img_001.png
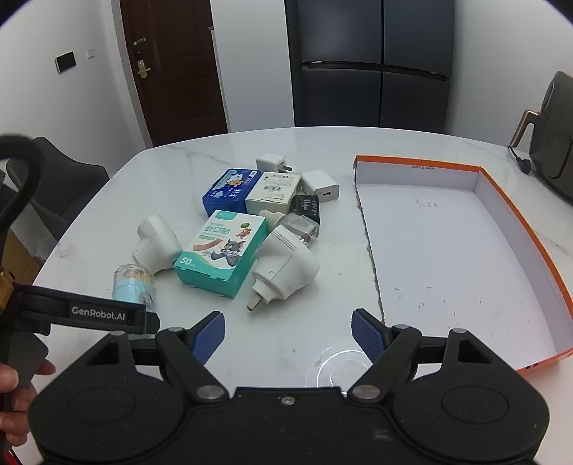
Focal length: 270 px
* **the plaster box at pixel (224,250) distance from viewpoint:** 28.0 cm
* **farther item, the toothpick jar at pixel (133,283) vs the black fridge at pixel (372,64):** The black fridge
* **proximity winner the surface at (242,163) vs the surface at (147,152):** The surface at (242,163)
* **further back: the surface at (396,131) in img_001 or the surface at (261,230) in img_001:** The surface at (396,131) in img_001
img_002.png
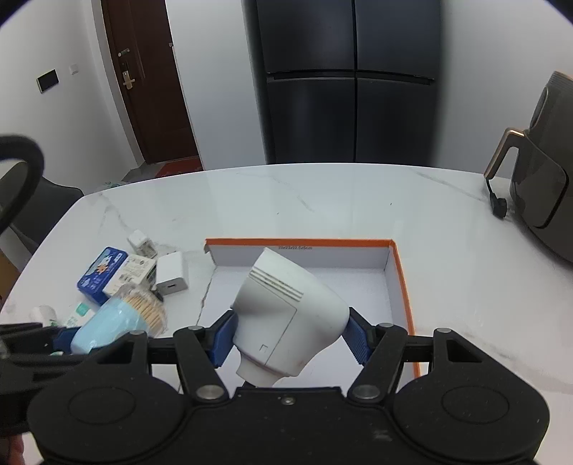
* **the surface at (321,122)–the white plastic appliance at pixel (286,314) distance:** 124.5 cm
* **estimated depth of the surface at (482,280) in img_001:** 25.7 cm
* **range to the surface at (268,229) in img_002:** 40.7 cm
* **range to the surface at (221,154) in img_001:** 53.0 cm
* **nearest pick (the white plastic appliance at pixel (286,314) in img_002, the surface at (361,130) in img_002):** The white plastic appliance at pixel (286,314) in img_002
